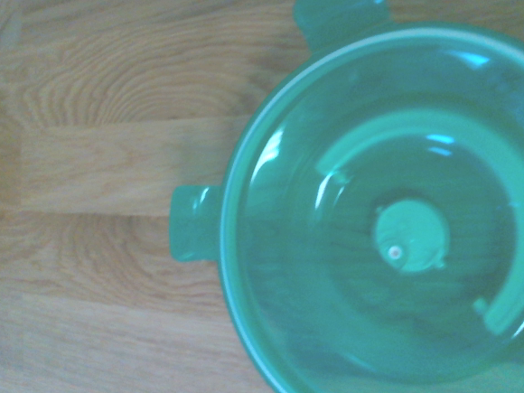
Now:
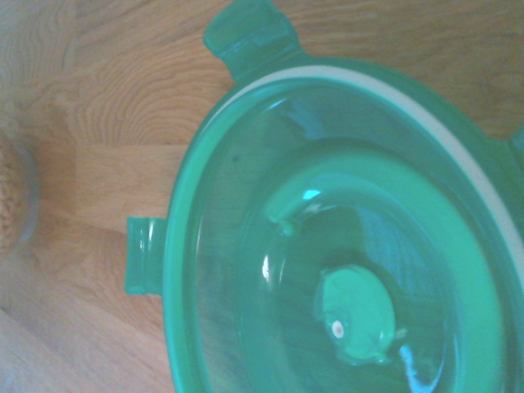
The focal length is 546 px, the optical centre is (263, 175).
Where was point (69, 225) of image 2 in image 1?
[10, 216]
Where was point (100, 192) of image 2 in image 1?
[66, 176]
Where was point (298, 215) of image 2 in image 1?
[350, 165]
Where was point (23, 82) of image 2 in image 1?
out of view
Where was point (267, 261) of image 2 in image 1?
[315, 211]
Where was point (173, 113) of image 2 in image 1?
[182, 88]
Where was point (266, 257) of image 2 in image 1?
[313, 207]
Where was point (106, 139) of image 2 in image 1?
[75, 119]
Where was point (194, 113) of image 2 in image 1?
[212, 87]
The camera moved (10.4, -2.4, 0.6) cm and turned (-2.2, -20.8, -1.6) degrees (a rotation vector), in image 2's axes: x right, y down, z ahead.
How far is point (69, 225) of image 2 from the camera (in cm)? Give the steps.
Match in image 1: (10, 216)
Lens distortion: small
Without the rotation = (10, 216) rotated by (2.2, 20.8, 1.6) degrees = (224, 188)
Shift in x = 224 - 69 = 155 px
Pixels from centre = 224 - 263 = -39 px
Depth = (focal length * move right - pixels from centre * move ahead) / shift = (546 * 10.4 - (-39) * 0.6) / 155 = (5678.4 - (-23.4)) / 155 = 5701.8 / 155 = 36.8 cm
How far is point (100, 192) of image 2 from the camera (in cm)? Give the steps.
Match in image 1: (66, 176)
Lens distortion: small
Without the rotation = (66, 176) rotated by (2.2, 20.8, 1.6) degrees = (272, 153)
Shift in x = 272 - 100 = 172 px
Pixels from centre = 272 - 263 = 9 px
Depth = (focal length * move right - pixels from centre * move ahead) / shift = (546 * 10.4 - 9 * 0.6) / 172 = (5678.4 - 5.4) / 172 = 5673 / 172 = 33.0 cm
